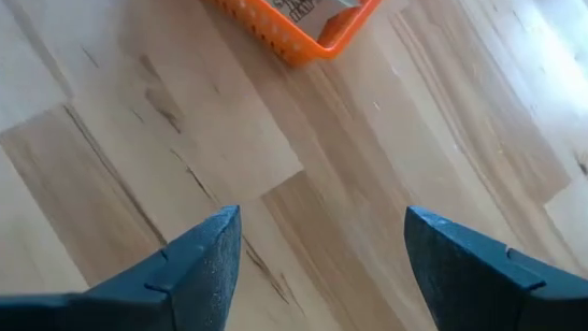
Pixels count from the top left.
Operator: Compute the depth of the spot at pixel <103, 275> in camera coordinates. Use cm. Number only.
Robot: 18.4
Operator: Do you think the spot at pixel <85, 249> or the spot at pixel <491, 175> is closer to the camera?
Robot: spot at pixel <85, 249>
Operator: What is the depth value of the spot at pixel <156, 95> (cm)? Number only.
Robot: 20.0
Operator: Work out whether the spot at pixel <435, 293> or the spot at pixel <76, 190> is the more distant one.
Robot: spot at pixel <76, 190>
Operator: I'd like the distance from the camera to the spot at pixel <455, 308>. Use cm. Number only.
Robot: 8.0
